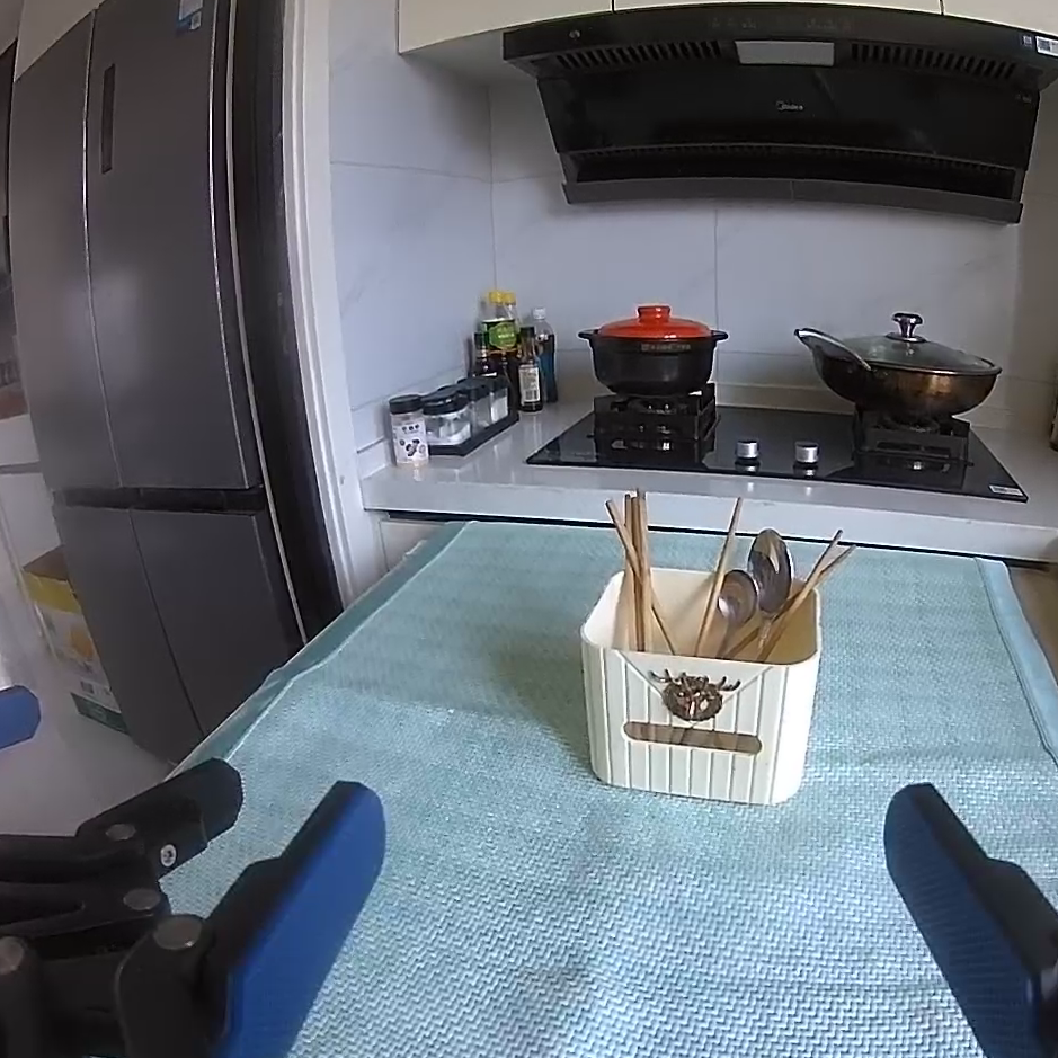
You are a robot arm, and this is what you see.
Q1. Assuming x increases rightward, does the metal spoon seen at (739, 592) have a smaller x-coordinate than the image's centre pixel?
(A) no
(B) yes
A1. A

Q2. Were the photo reflected across its horizontal midline, where would the metal spoon seen at (739, 592) end up, left or right?
(A) left
(B) right
A2. B

